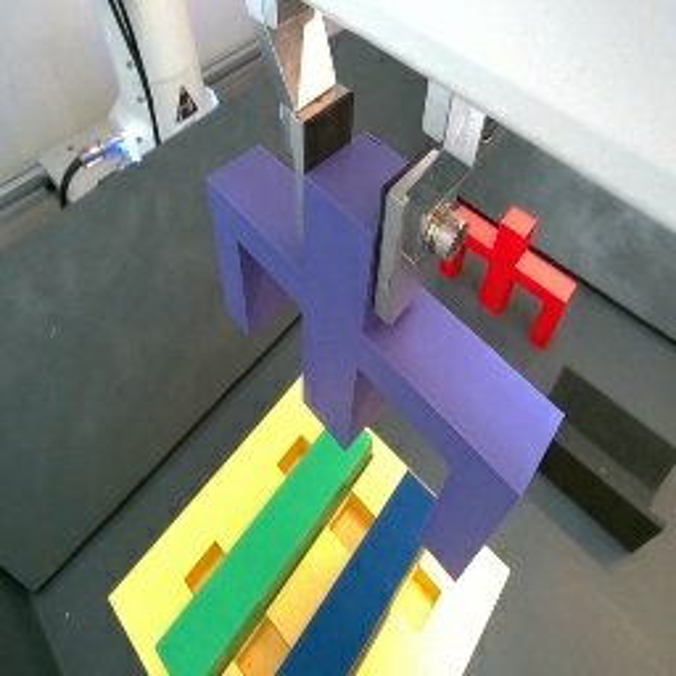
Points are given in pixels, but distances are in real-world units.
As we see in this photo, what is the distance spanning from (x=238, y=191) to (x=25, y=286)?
0.289 metres

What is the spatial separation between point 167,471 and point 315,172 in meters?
0.366

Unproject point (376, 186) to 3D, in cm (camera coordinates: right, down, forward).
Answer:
(1.5, -3.8, 13.7)

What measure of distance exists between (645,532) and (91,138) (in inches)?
34.16

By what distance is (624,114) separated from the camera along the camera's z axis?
60 millimetres

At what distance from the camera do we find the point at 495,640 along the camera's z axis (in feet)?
1.169

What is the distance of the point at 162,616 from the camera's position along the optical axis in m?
0.318

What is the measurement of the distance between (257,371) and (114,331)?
157mm

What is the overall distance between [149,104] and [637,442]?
621 mm

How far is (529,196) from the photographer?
1.925ft

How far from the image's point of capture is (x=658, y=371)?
0.488 meters

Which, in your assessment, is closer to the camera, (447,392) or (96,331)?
(447,392)

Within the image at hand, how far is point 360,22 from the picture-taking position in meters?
0.084

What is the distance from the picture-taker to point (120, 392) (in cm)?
40.7

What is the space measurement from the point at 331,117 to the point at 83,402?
0.358 m

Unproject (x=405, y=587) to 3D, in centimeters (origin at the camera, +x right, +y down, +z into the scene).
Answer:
(6.1, 15.1, 33.5)

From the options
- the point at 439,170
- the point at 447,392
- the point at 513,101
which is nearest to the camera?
the point at 513,101

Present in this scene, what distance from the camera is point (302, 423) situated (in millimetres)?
398

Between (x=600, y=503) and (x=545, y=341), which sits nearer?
(x=600, y=503)

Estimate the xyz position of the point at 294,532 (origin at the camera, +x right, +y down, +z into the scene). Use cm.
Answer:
(-2.8, 11.2, 32.2)

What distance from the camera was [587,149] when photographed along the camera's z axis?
0.066 metres

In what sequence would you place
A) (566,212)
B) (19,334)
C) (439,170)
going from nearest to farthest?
(439,170) → (19,334) → (566,212)
